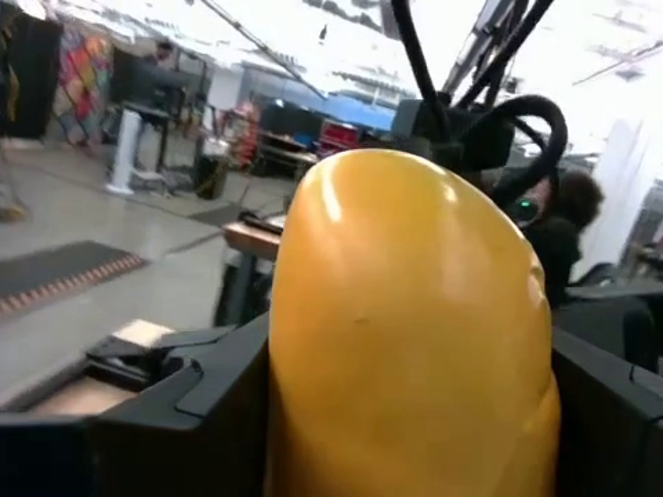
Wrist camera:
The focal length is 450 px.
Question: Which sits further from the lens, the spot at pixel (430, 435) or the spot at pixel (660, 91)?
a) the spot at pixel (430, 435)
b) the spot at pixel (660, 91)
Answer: b

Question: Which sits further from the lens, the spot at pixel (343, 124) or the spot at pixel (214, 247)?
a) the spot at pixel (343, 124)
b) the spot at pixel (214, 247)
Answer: a

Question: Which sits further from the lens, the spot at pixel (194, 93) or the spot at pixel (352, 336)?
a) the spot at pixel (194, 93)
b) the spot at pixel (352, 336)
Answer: a

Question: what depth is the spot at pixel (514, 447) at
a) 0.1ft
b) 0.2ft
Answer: b

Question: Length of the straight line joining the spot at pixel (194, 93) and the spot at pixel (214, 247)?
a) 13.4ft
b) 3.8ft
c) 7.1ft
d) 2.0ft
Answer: c

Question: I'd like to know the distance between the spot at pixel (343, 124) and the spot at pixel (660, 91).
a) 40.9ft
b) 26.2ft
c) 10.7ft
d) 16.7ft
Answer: c

